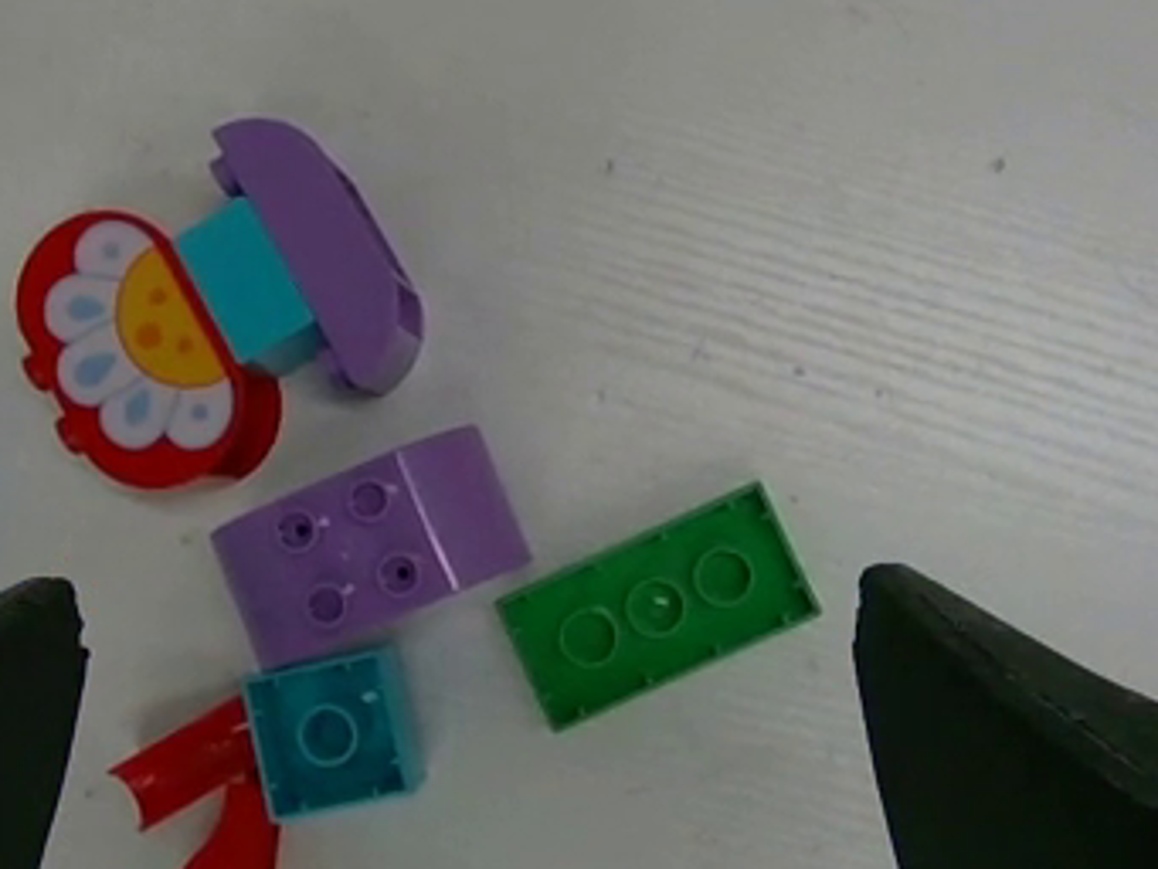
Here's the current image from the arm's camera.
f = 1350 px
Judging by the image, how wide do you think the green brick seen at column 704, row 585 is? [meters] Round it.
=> About 0.03 metres, judging by the image.
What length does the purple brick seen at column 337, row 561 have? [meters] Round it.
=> Roughly 0.06 metres.
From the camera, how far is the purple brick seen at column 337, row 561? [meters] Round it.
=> Depth: 0.27 metres.
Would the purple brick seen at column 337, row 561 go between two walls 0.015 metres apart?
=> No
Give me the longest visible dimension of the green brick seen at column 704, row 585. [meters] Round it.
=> Maybe 0.06 metres.
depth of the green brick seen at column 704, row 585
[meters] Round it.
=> Somewhere near 0.29 metres.
